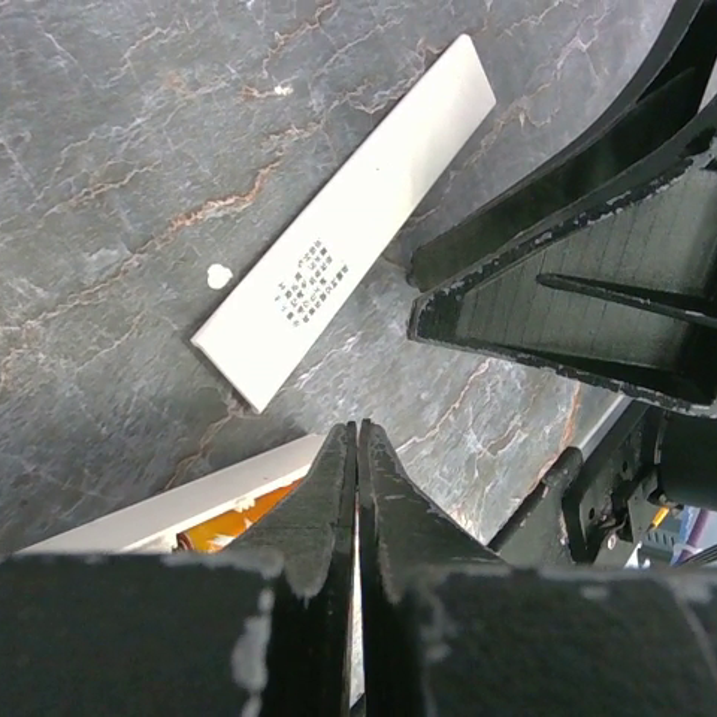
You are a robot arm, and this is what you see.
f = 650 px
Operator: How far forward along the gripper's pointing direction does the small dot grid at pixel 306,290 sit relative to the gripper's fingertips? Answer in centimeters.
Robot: Approximately 5.5 centimeters.
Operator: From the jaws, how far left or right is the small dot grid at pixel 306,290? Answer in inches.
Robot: 0.6 inches to the left.
